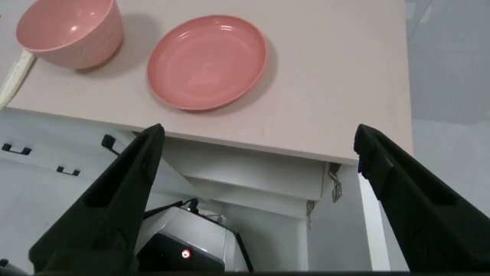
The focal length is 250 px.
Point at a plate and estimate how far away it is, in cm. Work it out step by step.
Position in the image: (207, 61)
Endpoints: (148, 62), (266, 62)
Size in pixels = 266 - 148 = 118 px
Actual size ~ 16.8 cm
Distance from the camera = focal length * actual size / size in pixels = 250 * 16.8 / 118 = 35.6 cm
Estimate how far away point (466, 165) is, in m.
0.942
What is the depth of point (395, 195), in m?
0.094
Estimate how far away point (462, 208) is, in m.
0.074
